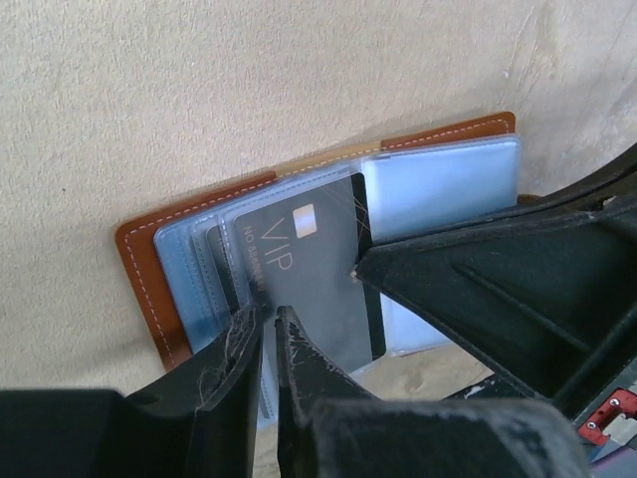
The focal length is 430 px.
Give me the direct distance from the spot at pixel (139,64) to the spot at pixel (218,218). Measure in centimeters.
5.1 cm
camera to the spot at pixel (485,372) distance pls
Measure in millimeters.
269 mm
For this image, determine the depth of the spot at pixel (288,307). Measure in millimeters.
141 mm
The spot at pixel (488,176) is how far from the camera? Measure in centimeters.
17.8 cm
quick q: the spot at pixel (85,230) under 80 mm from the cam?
no
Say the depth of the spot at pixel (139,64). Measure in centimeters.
11.9 cm
